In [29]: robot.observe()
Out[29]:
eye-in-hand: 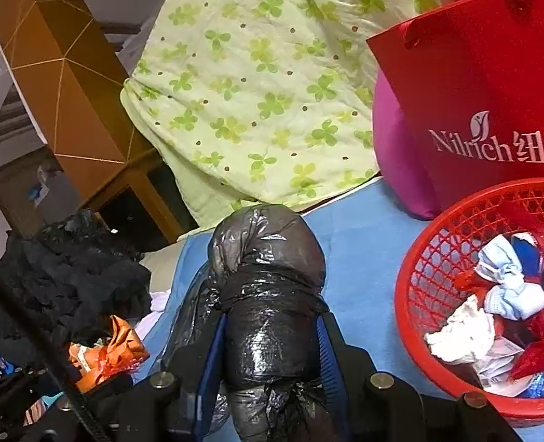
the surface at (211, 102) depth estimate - 46 inches.
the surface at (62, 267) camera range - 31 inches.
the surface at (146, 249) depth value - 53 inches.
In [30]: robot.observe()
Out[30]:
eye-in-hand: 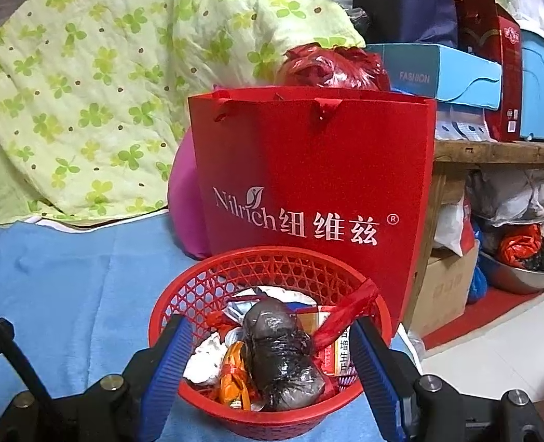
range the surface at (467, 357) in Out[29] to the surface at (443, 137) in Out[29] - 10 inches.
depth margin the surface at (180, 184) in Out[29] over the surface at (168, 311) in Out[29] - 20 inches.
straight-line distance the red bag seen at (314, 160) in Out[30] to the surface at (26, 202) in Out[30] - 48 inches.
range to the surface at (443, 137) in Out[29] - 14 inches.
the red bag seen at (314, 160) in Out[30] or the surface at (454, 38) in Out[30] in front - The red bag seen at (314, 160) in Out[30].
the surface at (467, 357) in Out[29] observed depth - 8 inches.
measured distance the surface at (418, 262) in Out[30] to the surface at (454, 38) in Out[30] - 22 inches.
